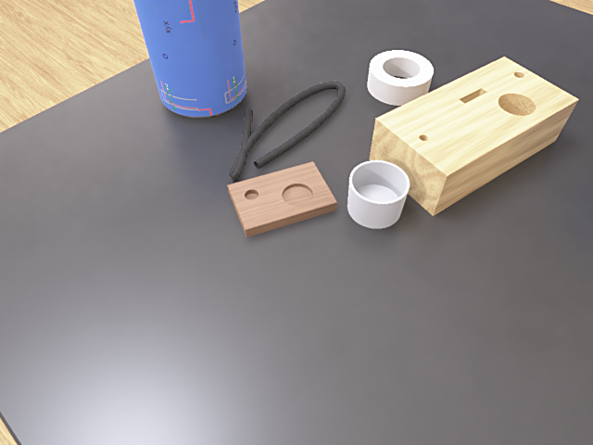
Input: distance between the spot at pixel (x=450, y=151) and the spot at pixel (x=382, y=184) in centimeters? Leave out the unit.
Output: 5
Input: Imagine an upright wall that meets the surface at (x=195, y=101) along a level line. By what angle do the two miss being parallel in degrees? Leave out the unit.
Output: 0
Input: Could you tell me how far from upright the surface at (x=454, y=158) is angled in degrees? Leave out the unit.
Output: 90
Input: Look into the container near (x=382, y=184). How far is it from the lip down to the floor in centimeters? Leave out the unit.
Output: 2
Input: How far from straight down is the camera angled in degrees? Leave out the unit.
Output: 39
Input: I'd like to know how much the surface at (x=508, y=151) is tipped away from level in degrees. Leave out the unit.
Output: 90
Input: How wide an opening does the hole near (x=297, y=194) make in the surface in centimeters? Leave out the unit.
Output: 2
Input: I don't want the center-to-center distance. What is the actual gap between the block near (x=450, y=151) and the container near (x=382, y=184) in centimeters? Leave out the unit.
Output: 1
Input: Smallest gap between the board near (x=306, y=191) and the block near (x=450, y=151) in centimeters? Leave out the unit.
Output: 4
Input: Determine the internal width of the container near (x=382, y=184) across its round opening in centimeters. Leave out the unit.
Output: 4
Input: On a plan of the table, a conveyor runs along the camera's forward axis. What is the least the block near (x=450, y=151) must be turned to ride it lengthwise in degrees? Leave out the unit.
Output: 56
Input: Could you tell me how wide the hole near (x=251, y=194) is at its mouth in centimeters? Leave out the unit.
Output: 1
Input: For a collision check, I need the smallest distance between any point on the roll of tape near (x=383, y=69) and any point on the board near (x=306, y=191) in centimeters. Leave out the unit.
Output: 10
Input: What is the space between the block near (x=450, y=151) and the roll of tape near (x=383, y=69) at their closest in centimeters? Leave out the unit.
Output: 3
